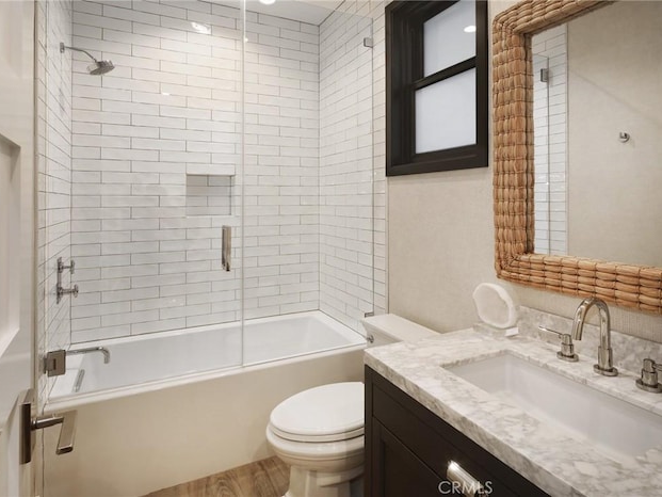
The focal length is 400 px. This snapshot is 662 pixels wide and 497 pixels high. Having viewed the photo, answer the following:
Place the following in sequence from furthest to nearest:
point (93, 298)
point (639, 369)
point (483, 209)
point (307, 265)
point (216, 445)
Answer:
point (307, 265), point (93, 298), point (216, 445), point (483, 209), point (639, 369)

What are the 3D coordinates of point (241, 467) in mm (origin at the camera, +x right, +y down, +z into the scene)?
(-459, 1123, 2064)

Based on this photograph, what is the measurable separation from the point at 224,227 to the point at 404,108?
142 centimetres

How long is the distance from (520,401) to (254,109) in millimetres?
2385

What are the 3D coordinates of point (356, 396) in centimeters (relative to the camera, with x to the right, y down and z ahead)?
(11, 65, 178)

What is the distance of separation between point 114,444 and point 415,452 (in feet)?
4.76

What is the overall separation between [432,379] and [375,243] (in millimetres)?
1411

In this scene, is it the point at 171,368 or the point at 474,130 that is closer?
the point at 474,130

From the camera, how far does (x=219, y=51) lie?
8.81 ft

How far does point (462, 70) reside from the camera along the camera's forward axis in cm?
183

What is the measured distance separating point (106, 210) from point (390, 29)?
2.00m

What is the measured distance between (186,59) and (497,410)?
9.00ft

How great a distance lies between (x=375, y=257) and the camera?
8.00ft

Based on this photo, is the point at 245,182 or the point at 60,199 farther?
the point at 245,182

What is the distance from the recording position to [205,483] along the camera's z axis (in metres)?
1.95

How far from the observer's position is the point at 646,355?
109cm

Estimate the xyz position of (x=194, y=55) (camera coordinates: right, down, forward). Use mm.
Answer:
(-907, -1280, 2680)

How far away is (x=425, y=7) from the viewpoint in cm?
201

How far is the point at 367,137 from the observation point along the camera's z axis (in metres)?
2.48

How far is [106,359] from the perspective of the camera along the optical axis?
243cm

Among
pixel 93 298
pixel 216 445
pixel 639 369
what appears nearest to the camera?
pixel 639 369

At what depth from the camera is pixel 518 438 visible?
2.62 feet

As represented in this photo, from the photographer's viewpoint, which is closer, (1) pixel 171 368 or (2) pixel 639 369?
(2) pixel 639 369
